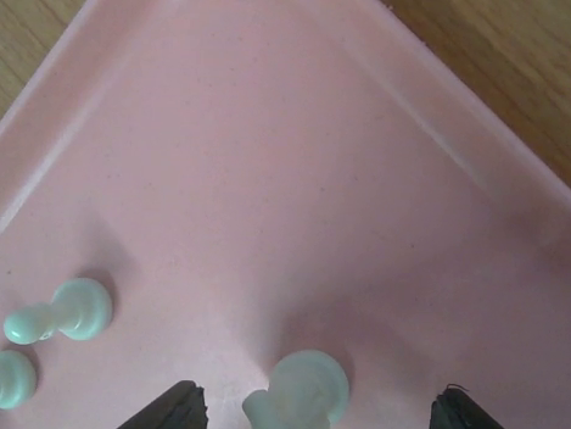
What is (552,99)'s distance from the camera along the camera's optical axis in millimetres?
90

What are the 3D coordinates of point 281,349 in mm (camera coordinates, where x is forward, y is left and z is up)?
(108, 1, -31)

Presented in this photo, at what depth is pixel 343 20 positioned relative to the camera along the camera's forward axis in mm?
97

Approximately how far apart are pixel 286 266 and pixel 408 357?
33mm

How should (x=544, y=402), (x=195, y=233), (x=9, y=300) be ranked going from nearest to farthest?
(x=544, y=402)
(x=195, y=233)
(x=9, y=300)

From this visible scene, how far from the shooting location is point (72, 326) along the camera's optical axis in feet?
0.380

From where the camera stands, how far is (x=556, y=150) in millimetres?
90

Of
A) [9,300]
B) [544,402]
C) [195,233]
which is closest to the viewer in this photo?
[544,402]

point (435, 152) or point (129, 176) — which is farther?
point (129, 176)

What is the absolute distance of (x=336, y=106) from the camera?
0.103 meters

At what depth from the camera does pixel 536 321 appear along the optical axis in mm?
89

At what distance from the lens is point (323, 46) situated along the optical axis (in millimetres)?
103

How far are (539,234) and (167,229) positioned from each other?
0.083 metres

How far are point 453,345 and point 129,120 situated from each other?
9.2cm

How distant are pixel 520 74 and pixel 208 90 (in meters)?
0.067

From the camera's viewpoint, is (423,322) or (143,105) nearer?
(423,322)

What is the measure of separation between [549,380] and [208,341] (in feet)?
0.247

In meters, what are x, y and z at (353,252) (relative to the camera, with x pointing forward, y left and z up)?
(0.102, -0.015, -0.008)

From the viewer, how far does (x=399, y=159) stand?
0.098 meters

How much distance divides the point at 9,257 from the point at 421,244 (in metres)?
0.111

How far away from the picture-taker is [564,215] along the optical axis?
80mm

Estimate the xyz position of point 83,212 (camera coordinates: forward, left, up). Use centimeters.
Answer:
(12.6, 5.2, 0.0)

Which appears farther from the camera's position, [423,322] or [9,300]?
[9,300]
